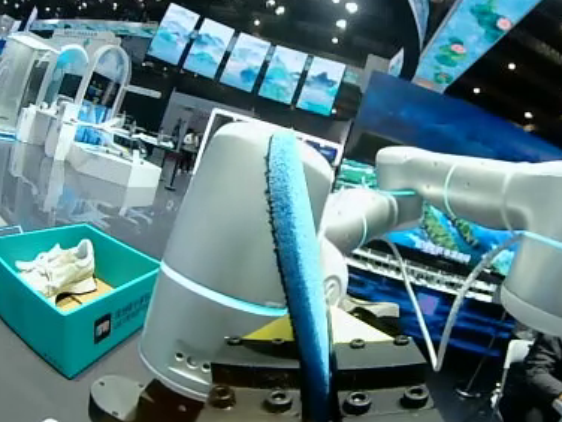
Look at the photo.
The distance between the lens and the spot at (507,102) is 4.90 m.
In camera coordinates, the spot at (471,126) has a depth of 2.05 m.
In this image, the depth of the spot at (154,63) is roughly 6.07 m.
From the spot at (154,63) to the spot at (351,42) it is 4.30 m.
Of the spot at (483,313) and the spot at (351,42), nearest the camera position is the spot at (483,313).
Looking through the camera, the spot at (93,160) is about 4.76 m away.
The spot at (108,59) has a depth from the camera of 4.87 m.
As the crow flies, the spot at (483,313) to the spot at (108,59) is 6.77 m.
